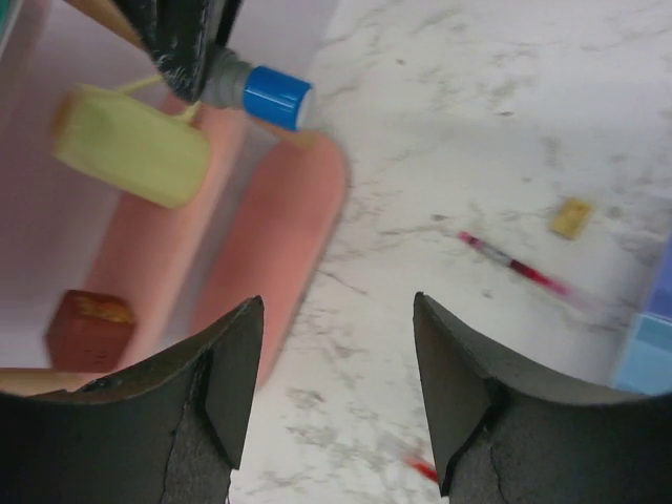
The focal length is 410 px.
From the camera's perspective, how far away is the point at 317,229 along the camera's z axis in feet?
1.715

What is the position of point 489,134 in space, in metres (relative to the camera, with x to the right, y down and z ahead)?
(0.157, -0.126, 0.437)

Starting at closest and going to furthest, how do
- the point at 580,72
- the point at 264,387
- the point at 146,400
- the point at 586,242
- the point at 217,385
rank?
the point at 146,400 → the point at 217,385 → the point at 586,242 → the point at 580,72 → the point at 264,387

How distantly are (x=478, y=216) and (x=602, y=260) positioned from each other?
0.120 metres

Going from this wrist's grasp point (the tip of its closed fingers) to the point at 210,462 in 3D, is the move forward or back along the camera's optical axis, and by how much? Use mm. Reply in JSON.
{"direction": "back", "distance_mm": 60}

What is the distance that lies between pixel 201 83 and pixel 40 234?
0.380 metres

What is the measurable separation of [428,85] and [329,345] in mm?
340

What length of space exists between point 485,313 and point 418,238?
111 millimetres

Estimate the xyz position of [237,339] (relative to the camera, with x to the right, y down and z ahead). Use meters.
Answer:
(-0.028, 0.023, 0.111)

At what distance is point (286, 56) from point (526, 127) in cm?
37.7

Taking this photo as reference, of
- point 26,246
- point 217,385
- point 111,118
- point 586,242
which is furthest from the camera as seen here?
point 26,246

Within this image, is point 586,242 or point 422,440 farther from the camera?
point 422,440

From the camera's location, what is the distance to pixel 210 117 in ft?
1.335

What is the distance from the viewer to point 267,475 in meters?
0.507

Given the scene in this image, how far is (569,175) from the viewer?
14.96 inches

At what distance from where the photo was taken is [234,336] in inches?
4.24

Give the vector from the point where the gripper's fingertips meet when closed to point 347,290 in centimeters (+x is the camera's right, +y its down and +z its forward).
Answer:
(0.8, 2.6, 35.3)

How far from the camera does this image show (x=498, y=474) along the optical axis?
7.2 cm

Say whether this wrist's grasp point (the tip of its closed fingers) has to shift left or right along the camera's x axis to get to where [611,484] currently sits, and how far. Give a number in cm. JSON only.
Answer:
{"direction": "right", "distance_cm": 3.2}

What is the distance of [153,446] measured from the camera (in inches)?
2.48

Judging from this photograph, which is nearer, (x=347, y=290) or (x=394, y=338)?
(x=394, y=338)

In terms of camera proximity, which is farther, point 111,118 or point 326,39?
point 326,39

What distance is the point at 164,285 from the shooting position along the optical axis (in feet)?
1.276

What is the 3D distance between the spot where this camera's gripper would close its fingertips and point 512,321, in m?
0.284

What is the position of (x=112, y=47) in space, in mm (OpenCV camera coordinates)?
(-256, -230, 455)

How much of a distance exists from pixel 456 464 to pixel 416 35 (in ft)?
1.824

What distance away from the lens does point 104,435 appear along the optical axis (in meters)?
0.051
